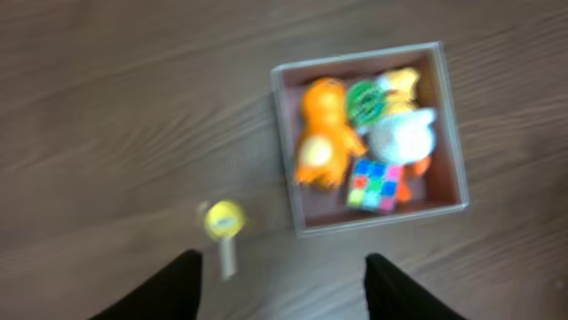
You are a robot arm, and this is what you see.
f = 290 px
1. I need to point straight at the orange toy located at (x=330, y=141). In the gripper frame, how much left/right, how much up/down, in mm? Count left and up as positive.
(-55, -61)
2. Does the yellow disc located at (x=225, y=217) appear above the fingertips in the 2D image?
yes
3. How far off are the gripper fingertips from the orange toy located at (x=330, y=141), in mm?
267
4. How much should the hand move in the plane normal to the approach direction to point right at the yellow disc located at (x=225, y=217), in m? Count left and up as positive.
(+0.08, -0.17)
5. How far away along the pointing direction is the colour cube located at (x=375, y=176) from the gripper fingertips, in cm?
24
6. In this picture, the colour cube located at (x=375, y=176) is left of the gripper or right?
right
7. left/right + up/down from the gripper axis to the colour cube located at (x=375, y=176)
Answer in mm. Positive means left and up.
(-112, -102)
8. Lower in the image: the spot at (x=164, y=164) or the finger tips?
the finger tips
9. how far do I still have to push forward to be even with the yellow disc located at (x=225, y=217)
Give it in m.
0.25
